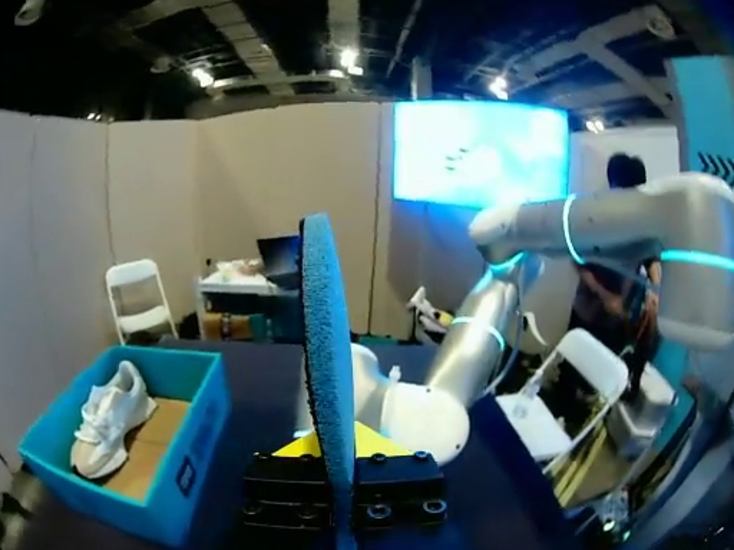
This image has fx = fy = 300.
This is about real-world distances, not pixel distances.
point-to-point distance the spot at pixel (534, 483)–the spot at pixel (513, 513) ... 0.090 metres
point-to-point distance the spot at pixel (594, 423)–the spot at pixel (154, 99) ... 6.732 metres
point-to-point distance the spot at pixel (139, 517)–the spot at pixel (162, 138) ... 2.435 metres
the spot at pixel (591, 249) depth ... 0.331 metres
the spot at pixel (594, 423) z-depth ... 0.794 metres
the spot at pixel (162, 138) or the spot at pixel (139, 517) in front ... the spot at pixel (139, 517)
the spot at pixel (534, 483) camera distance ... 0.413 metres
